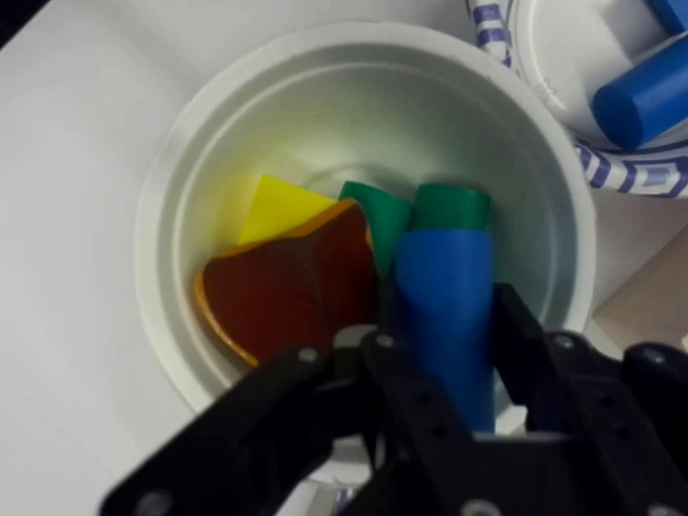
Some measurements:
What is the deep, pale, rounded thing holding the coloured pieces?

A white bowl.

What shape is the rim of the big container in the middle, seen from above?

Its rim is round.

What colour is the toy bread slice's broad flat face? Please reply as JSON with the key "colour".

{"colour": "brown"}

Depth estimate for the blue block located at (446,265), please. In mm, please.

152

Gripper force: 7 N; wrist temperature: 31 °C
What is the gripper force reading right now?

The gripper force is 7 N.

